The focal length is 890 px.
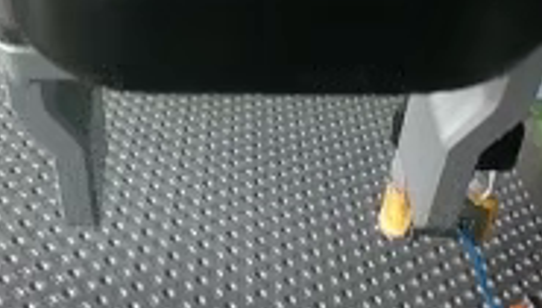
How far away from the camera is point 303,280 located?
60.3 cm

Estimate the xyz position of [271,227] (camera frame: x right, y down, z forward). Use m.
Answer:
(0.000, 0.053, 0.650)

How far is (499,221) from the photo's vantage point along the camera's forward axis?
0.748 meters

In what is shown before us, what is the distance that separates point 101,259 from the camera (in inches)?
22.10

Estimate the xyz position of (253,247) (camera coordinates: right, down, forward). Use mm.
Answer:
(-12, 65, 621)

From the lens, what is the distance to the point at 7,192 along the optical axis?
1.954 ft

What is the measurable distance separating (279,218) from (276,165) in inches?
3.02

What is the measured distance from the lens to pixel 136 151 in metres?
0.691

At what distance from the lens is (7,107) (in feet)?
2.281

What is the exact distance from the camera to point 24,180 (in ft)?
2.019

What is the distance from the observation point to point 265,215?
660 millimetres

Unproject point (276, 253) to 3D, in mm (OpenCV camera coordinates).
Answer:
(4, 70, 622)

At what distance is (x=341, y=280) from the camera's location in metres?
0.615
